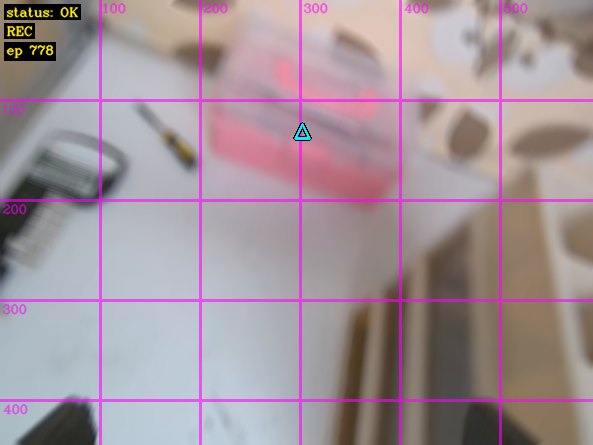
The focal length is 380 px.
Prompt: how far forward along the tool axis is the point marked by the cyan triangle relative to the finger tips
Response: 395 millimetres

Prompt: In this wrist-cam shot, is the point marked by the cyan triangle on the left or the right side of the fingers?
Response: right

